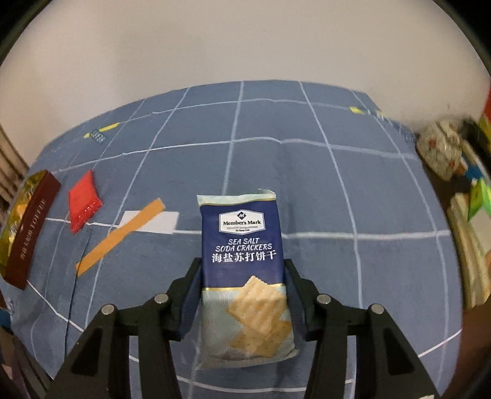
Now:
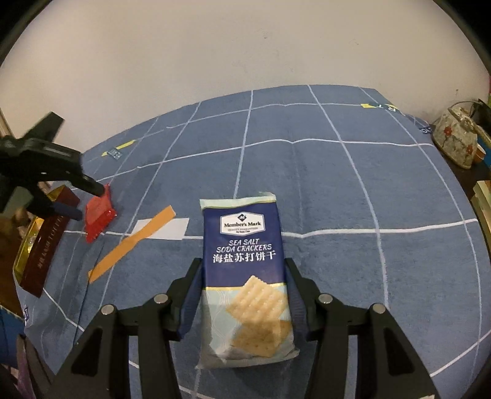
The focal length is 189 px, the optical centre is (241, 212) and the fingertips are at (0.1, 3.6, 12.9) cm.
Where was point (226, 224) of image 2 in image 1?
[225, 222]
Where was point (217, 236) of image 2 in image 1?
[216, 235]
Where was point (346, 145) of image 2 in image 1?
[332, 149]
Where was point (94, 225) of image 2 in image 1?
[79, 213]
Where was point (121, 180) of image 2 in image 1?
[105, 166]
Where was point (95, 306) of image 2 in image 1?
[86, 300]
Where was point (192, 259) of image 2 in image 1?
[191, 258]
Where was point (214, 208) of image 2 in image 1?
[213, 205]
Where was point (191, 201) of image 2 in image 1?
[181, 194]
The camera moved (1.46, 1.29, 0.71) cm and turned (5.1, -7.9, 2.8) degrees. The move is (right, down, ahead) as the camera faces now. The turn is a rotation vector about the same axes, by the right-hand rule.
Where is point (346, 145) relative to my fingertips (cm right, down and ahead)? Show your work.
Same point in image 1: (332, 149)
Lens distortion: too large to triangulate
Depth ≈ 18.8 cm
Right of the camera ≈ 12.3 cm
Down from the camera ≈ -7.8 cm
From the fingertips = (right, down, depth) - fingertips = (12.3, -7.8, 18.8) - (0.1, 3.6, 12.9) = (12.2, -11.4, 5.9) cm
Is that point where the fingertips would close? no
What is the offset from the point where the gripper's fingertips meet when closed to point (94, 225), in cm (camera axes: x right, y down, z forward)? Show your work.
Same point in image 1: (79, 213)
Lens distortion: too large to triangulate
Depth ≈ 20.0 cm
Right of the camera ≈ -20.1 cm
Down from the camera ≈ 1.8 cm
From the fingertips = (right, down, depth) - fingertips = (-20.1, 1.8, 20.0) - (0.1, 3.6, 12.9) = (-20.2, -1.8, 7.1) cm
Is that point where the fingertips would close? no
